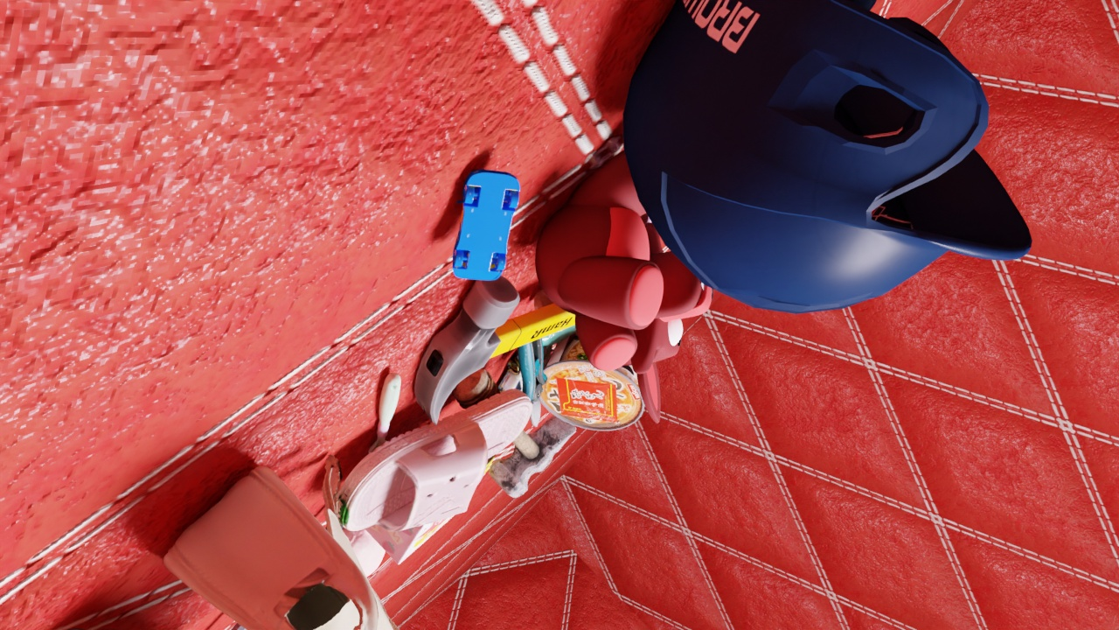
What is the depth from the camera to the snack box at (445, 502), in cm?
81.4
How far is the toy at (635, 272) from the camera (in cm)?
65.5
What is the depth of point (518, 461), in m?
0.888
